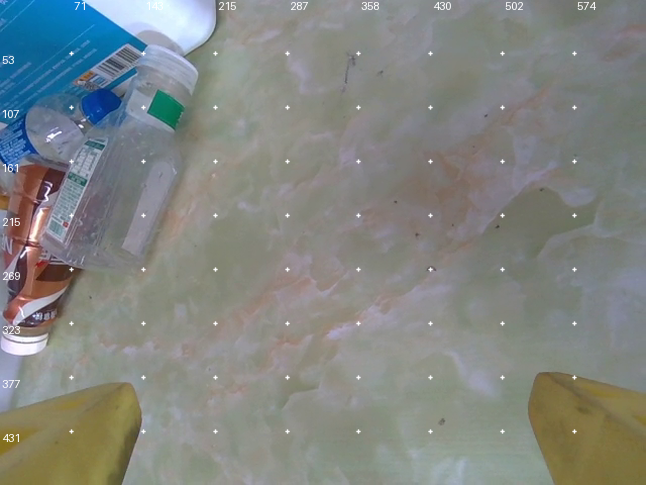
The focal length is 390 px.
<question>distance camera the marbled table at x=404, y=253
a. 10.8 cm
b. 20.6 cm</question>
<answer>b. 20.6 cm</answer>
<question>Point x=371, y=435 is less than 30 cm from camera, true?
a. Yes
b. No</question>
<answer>a. Yes</answer>
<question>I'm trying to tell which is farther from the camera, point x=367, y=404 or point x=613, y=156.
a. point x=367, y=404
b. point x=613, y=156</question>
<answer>a. point x=367, y=404</answer>
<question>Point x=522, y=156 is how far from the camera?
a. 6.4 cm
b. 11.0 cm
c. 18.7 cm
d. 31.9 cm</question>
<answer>c. 18.7 cm</answer>
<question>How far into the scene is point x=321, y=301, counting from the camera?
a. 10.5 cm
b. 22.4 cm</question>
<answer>b. 22.4 cm</answer>
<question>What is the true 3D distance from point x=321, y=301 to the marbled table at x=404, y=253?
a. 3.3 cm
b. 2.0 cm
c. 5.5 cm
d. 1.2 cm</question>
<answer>c. 5.5 cm</answer>
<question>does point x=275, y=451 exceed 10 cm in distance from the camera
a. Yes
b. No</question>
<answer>a. Yes</answer>
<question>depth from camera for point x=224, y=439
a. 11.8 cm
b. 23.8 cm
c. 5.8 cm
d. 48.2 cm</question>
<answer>b. 23.8 cm</answer>
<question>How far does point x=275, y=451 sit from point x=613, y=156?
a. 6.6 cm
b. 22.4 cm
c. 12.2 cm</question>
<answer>b. 22.4 cm</answer>
